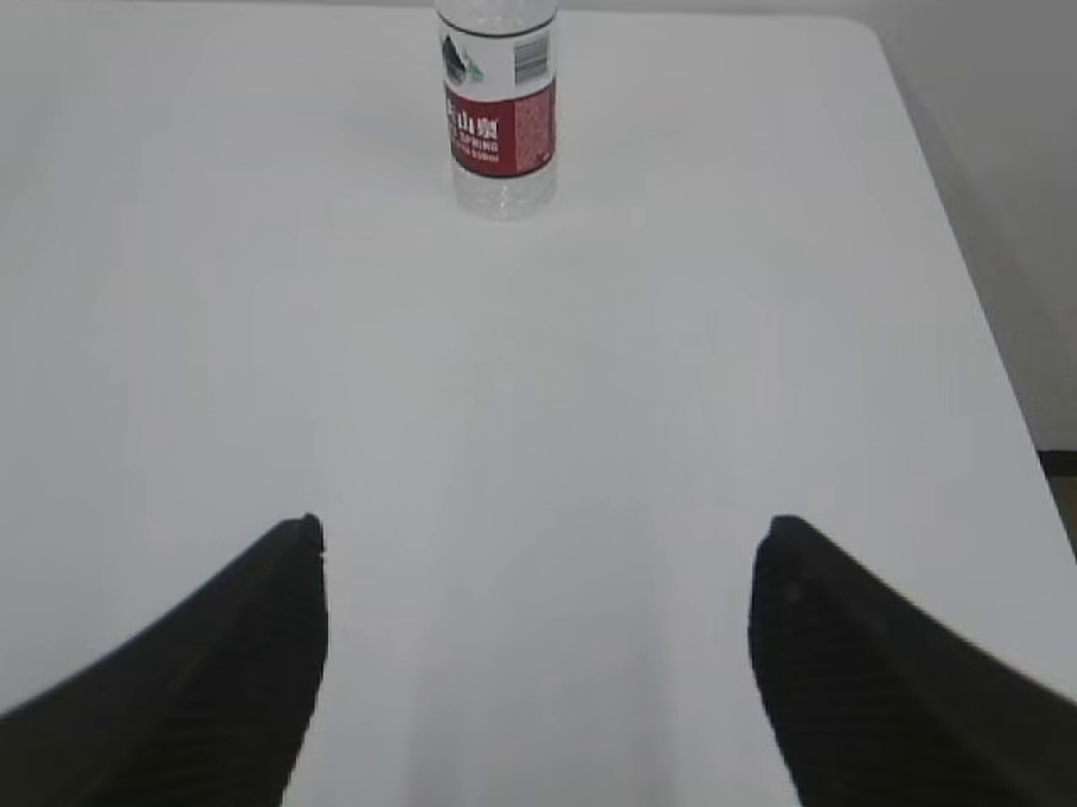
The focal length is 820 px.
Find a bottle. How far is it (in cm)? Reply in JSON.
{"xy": [498, 42], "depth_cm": 39.7}
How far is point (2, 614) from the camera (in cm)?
34.2
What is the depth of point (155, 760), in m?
0.07
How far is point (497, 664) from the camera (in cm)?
33.2
